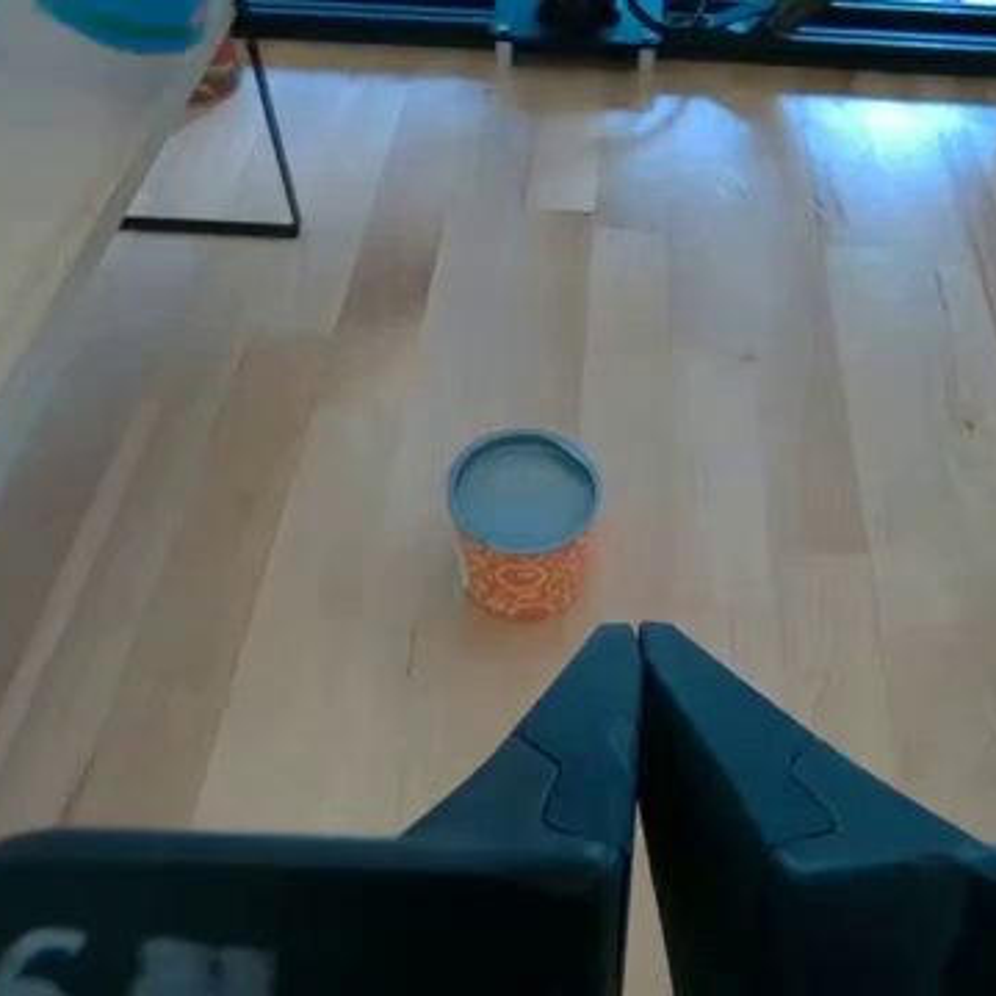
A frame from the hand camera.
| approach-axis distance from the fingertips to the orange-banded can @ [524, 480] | 0.27 m |
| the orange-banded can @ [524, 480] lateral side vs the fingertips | left |
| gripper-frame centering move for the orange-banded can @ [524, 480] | 0.02 m to the left, 0.07 m down |
